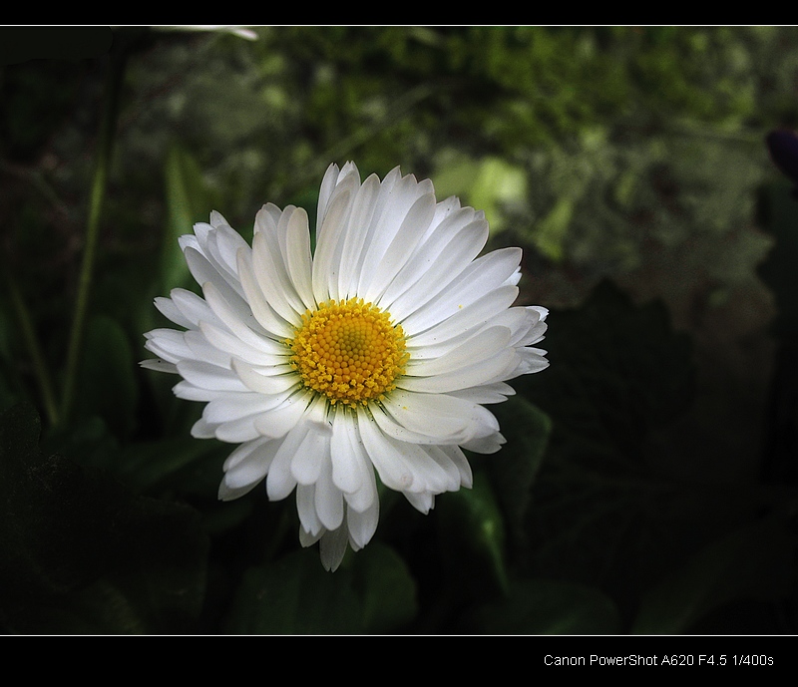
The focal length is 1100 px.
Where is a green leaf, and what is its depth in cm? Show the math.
Pixel: (324, 594)
Edge pixels: (232, 604), (414, 586)
Span in pixels = sqrt((414 - 232)**2 + (604 - 586)**2) = 183 px
Actual span ~ 1.8 cm
Distance = focal length * actual span / span in pixels = 1100 * 1.8 / 183 = 10.8 cm
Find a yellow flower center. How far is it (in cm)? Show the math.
Pixel: (348, 351)
Edge pixels: (287, 340), (403, 366)
Span in pixels = sqrt((403 - 287)**2 + (366 - 340)**2) = 119 px
Actual span ~ 1.0 cm
Distance = focal length * actual span / span in pixels = 1100 * 1.0 / 119 = 9.2 cm
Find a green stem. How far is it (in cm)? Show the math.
Pixel: (94, 225)
Edge pixels: (64, 420), (118, 52)
Span in pixels = sqrt((118 - 64)**2 + (420 - 52)**2) = 372 px
Actual span ~ 3.7 cm
Distance = focal length * actual span / span in pixels = 1100 * 3.7 / 372 = 10.9 cm
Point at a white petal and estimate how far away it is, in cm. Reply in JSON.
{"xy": [464, 353], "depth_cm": 9.0}
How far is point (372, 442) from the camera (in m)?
0.090
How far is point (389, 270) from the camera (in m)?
0.096
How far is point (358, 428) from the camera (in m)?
0.092
